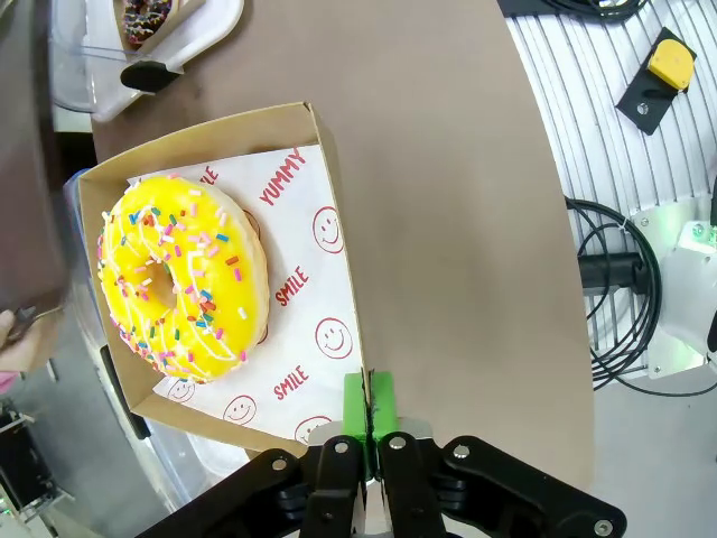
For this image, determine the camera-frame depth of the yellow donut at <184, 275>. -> 14.4 centimeters
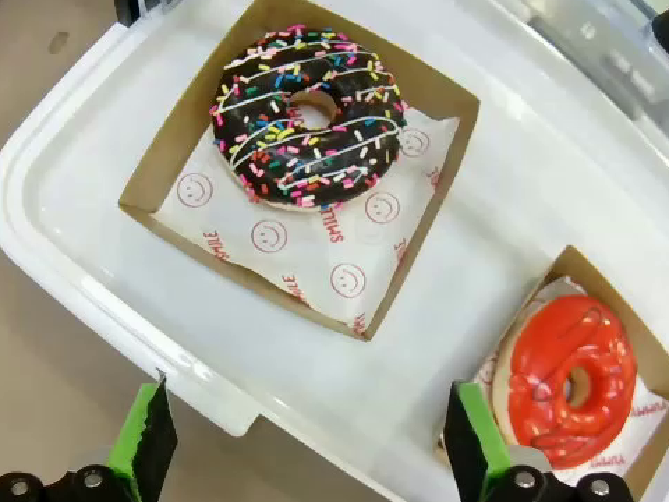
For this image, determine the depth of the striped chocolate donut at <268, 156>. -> 22.0 centimeters
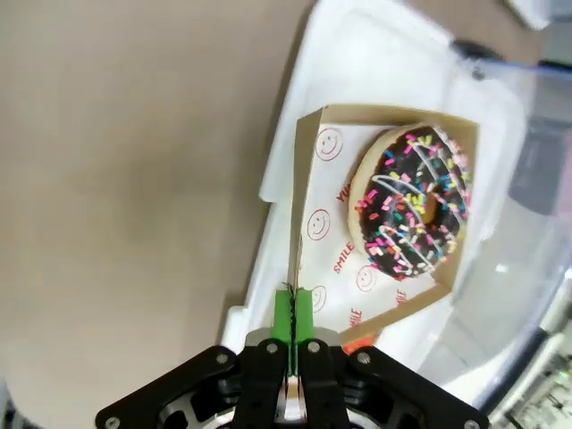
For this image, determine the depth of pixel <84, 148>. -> 19.9 centimeters
